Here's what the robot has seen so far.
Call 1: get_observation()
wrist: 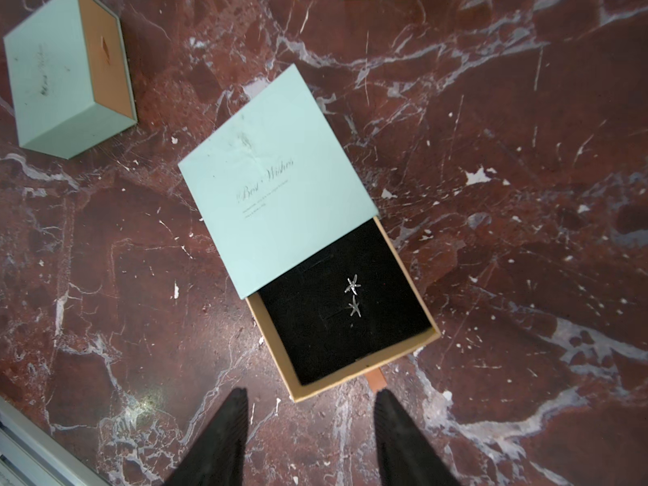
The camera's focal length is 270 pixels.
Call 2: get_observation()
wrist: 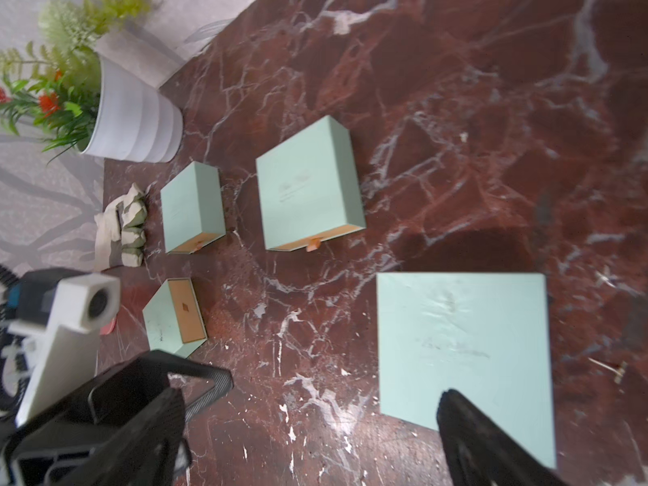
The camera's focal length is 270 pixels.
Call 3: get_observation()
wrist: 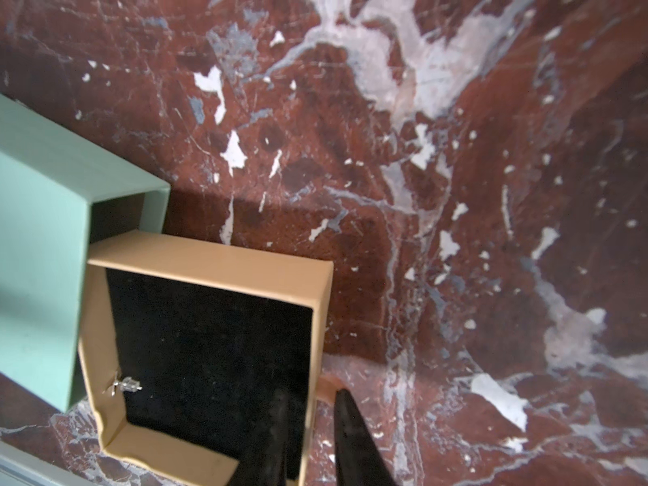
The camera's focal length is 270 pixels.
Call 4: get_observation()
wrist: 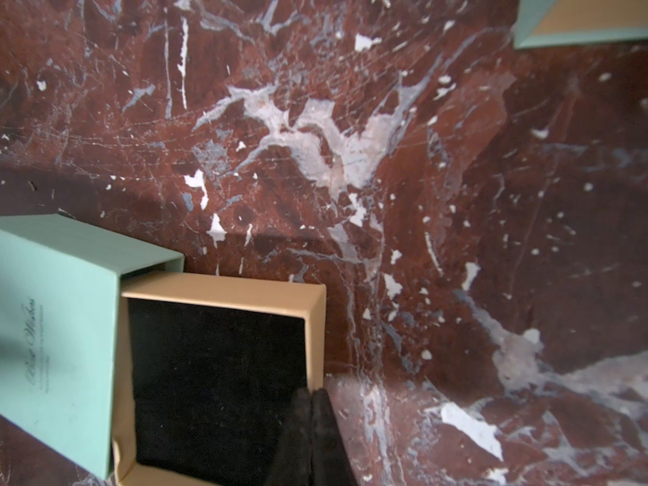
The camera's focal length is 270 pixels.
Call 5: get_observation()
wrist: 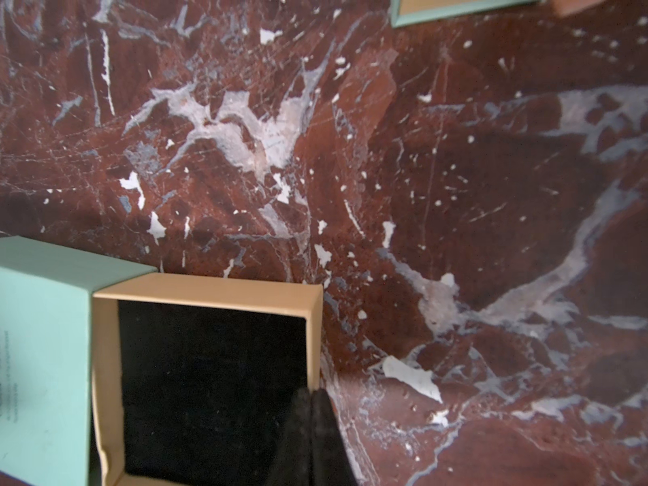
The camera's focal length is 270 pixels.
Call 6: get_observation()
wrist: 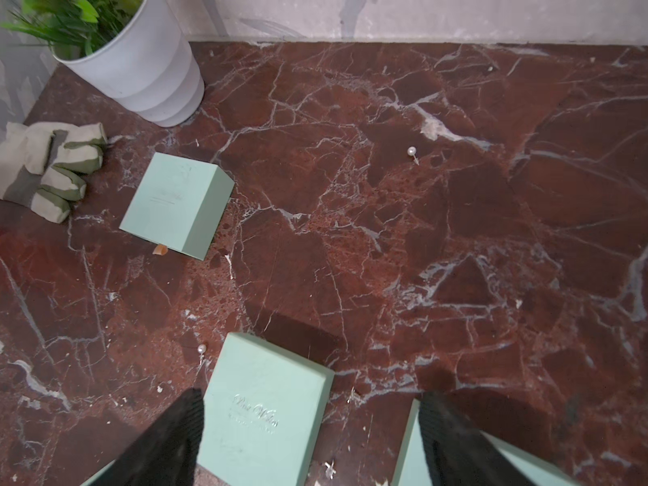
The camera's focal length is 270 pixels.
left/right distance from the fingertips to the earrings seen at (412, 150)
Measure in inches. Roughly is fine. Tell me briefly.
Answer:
Close to 4 inches right.
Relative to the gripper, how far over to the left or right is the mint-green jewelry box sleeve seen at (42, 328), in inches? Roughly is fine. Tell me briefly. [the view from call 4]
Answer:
5 inches left.
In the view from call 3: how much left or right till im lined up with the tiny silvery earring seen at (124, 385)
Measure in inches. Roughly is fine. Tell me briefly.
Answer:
Roughly 3 inches left.
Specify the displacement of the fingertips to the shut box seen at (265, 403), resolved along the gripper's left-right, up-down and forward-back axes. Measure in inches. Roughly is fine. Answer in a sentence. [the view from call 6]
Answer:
Shift 1 inch left, 4 inches down and 3 inches forward.
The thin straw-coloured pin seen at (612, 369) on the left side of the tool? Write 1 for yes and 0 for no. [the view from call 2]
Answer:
0
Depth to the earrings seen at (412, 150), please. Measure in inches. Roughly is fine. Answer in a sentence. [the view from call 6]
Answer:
That's 10 inches.
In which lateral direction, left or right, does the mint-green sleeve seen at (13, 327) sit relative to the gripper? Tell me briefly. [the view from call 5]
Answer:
The mint-green sleeve seen at (13, 327)? left.
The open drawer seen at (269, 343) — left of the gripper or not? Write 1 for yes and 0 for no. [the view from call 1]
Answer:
1
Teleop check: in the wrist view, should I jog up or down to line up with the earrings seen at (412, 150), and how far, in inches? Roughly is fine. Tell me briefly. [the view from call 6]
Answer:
Should be 2 inches up.
